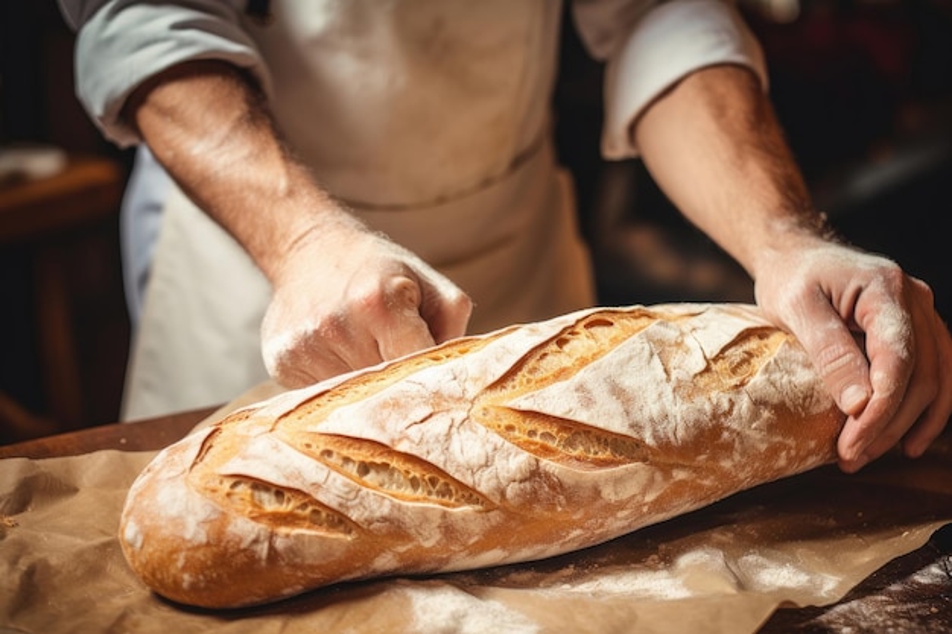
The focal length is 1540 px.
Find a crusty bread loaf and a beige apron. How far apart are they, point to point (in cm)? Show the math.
Crusty bread loaf: at (479, 456), depth ~ 79.5 cm
Beige apron: at (452, 239), depth ~ 110.4 cm
Difference in the image plane ~ 12.9 cm
Depth difference = 110.4 - 79.5 = 30.9 cm
Distance = sqrt(difference in the image plane**2 + depth difference**2) = sqrt(12.9**2 + 30.9**2) = 33.5 cm
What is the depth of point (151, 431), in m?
0.936
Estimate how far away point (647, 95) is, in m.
1.049
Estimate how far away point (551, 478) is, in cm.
80.2
